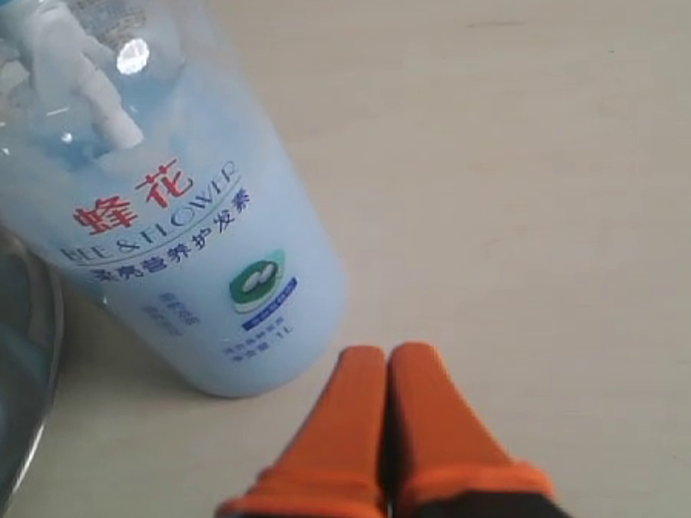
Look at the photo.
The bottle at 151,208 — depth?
8.3 inches

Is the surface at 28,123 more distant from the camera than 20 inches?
no

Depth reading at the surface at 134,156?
7.8 inches

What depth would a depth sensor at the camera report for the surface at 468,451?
3.4 inches

